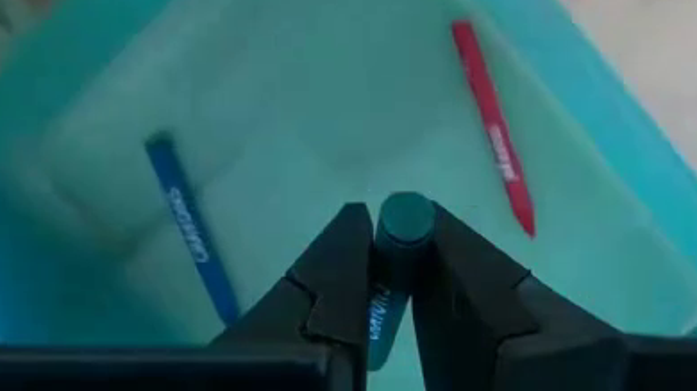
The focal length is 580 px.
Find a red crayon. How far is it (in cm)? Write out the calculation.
Position in the image: (470, 54)
Opposite edges: (459, 22), (533, 236)
Size in the image = √((533 - 459)² + (236 - 22)²) = 226 px
Actual size ≈ 9.1 cm
Depth = focal length × actual size / size in the image = 580 × 9.1 / 226 = 23.4 cm
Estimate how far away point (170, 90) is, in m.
0.222
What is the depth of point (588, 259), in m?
0.240
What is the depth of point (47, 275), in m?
0.214
